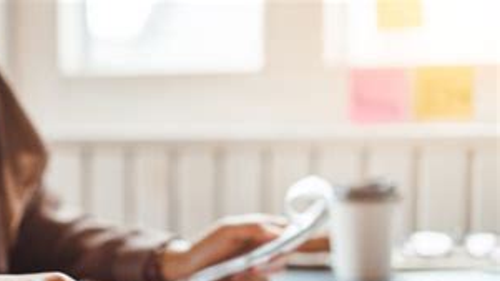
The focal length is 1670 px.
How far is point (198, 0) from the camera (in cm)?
253.4
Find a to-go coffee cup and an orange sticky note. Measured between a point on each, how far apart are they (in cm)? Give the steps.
To-go coffee cup: pixel (362, 231), depth: about 177.8 cm
Orange sticky note: pixel (444, 92), depth: about 237.7 cm
Offset in the image plane: about 28.6 cm
Depth offset = 237.7 - 177.8 = 59.9 cm
Total distance = sqrt(offset in the image plane^2 + depth offset^2) = sqrt(28.6^2 + 59.9^2) = 66.4 cm
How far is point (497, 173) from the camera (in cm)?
232.5
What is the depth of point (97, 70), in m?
2.60
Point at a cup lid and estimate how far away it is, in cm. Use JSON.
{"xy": [369, 192], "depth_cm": 177.8}
